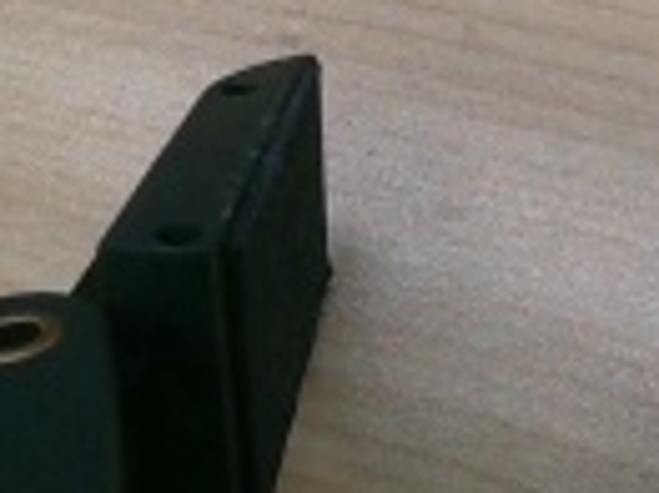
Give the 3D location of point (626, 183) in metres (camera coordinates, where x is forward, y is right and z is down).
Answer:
(0.117, 0.033, -0.007)

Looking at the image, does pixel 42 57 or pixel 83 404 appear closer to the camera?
pixel 83 404

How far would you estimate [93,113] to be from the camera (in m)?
0.127

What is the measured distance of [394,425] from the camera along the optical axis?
111 mm

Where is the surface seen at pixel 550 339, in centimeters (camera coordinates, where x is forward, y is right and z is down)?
(11.2, 2.3, 0.9)

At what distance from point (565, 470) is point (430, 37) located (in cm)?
5.1

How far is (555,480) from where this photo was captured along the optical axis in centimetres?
10.7

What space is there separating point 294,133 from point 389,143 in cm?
3.4

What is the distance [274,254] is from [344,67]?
4.9 cm

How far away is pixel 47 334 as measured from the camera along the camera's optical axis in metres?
0.069

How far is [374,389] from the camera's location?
0.112 m

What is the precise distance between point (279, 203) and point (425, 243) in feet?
0.122

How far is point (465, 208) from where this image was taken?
118 millimetres

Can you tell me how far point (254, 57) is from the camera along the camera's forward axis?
5.04 inches

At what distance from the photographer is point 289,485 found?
110 mm

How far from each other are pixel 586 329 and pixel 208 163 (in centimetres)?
4.9

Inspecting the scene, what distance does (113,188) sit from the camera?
0.123m

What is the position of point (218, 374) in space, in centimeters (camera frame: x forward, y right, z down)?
(7.3, -0.7, 0.8)

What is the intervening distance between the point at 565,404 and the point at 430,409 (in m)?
0.013
